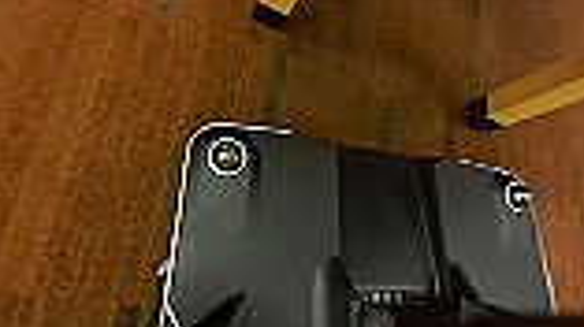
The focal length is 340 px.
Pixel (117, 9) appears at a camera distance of 75.8 centimetres.
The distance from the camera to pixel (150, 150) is 72.2 centimetres.
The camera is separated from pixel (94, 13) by 74.3 centimetres.
